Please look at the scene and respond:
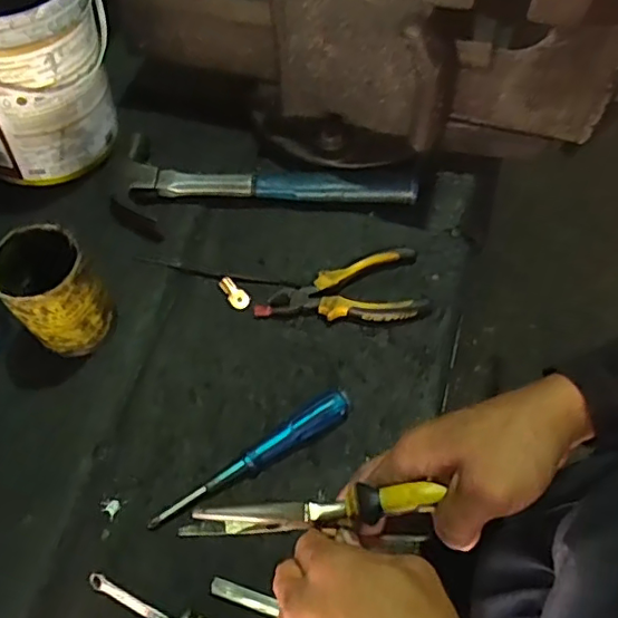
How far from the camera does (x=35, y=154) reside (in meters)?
0.658

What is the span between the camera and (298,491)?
561 mm

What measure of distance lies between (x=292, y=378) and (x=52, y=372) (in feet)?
0.769

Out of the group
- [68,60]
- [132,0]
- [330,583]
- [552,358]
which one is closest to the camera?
[330,583]

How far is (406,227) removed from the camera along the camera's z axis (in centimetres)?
68.0

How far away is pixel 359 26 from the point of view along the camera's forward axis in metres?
0.592

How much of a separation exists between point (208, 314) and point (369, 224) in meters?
0.201

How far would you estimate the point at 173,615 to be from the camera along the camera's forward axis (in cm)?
49.8

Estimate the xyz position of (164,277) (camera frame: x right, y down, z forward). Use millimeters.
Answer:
(-151, -33, 651)

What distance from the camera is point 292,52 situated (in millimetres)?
632

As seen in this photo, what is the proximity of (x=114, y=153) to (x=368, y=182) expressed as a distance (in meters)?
0.299

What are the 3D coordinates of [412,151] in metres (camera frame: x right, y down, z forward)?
(0.113, -0.173, 0.681)

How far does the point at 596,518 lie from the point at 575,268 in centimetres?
137.6

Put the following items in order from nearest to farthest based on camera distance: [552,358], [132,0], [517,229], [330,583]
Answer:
[330,583] → [132,0] → [552,358] → [517,229]

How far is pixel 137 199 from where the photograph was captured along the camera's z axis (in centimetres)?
67.0

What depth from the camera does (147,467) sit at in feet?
1.815

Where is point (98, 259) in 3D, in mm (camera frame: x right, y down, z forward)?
(-218, -51, 644)

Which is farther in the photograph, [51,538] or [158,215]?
[158,215]

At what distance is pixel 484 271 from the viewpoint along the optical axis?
5.158ft

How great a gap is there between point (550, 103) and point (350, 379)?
34.0 cm

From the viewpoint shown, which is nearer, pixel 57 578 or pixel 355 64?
pixel 57 578

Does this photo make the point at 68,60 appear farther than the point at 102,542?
Yes

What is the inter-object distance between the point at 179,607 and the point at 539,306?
1.324 meters
